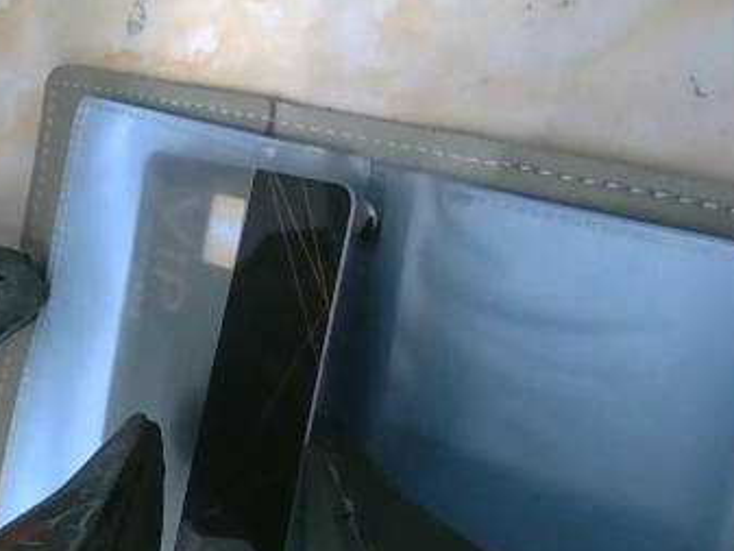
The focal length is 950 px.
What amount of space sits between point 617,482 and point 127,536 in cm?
6.5

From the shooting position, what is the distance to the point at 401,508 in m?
0.10

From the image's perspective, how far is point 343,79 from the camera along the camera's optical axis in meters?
0.15

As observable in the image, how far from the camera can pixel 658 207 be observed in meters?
0.13

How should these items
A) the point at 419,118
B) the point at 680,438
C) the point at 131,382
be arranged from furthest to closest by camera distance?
1. the point at 131,382
2. the point at 419,118
3. the point at 680,438

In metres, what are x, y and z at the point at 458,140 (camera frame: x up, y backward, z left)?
(0.020, -0.143, -0.013)

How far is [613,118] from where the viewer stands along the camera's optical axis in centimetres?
13.3

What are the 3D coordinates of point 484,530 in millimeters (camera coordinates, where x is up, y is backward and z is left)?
(-37, -137, -17)

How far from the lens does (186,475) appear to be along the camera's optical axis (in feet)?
0.51

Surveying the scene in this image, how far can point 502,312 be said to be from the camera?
5.41 inches

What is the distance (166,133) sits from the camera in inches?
6.70

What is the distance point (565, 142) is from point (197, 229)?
6.3 cm

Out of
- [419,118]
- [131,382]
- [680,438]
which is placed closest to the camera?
[680,438]

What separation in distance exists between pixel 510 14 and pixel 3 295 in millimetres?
105

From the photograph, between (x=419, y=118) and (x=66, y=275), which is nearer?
(x=419, y=118)

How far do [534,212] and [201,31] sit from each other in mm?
72

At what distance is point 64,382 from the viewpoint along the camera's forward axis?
18.4 cm

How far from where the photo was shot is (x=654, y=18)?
0.427 ft

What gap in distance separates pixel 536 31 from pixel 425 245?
0.03m

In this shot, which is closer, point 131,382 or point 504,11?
point 504,11

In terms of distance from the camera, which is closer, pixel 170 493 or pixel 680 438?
pixel 680 438

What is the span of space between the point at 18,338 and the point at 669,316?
13.1cm

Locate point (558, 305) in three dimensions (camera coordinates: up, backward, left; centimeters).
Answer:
(-0.4, -13.3, -2.6)
